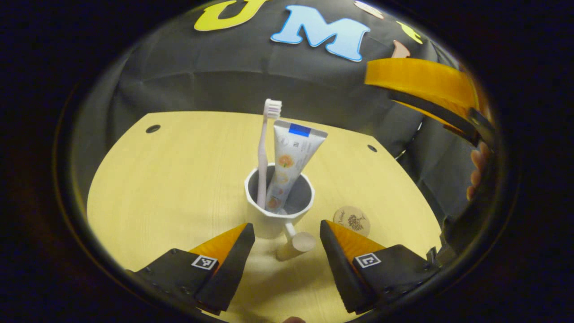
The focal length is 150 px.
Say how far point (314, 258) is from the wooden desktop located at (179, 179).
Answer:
Around 30.6 centimeters
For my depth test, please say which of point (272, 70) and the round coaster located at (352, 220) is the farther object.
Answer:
Point (272, 70)
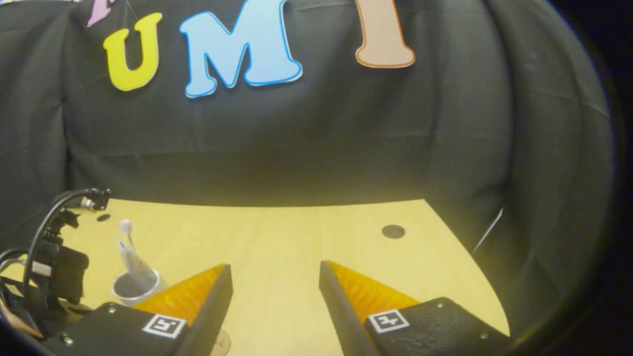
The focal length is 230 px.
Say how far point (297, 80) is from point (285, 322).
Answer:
Around 54.4 centimeters
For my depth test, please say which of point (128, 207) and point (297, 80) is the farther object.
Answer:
Point (128, 207)
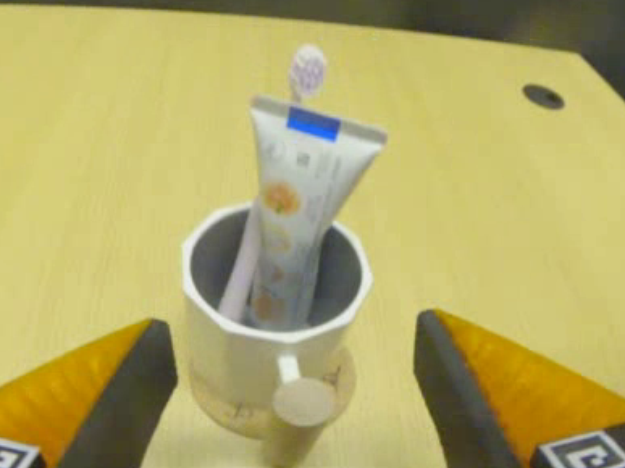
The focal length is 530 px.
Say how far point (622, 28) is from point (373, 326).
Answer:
Around 54.0 centimeters
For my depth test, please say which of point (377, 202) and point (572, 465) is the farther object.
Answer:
Point (377, 202)
